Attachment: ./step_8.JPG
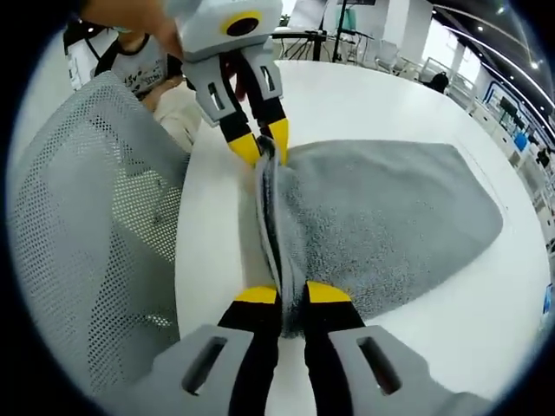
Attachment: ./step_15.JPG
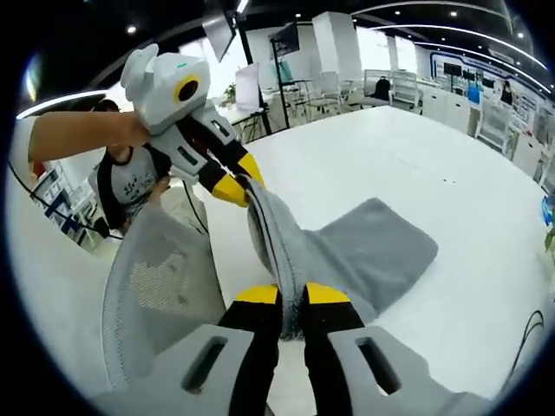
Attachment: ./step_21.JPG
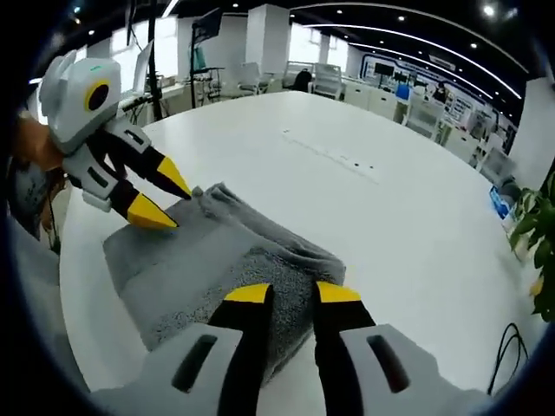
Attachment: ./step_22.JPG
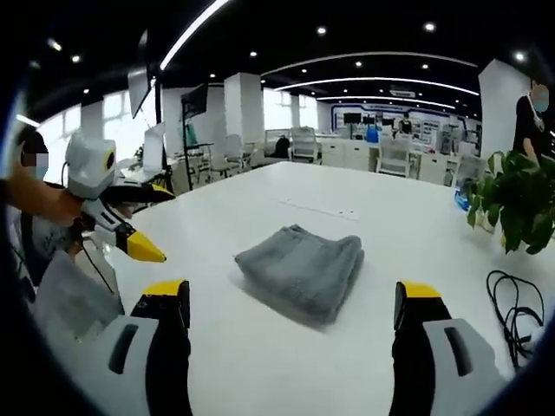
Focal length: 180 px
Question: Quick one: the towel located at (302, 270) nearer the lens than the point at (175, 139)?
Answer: yes

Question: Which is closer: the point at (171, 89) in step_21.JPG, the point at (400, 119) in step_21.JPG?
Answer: The point at (171, 89) in step_21.JPG is closest.

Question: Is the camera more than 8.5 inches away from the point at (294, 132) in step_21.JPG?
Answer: yes

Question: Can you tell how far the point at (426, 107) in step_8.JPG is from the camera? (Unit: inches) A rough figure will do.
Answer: I'd estimate 15 inches.

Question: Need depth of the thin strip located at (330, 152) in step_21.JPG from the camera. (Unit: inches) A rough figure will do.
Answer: About 15 inches.

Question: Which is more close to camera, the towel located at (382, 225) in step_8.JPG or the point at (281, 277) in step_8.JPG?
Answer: Going with the point at (281, 277) in step_8.JPG.

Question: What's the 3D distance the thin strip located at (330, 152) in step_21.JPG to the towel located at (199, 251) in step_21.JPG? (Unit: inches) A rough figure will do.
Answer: That's roughly 13 inches.

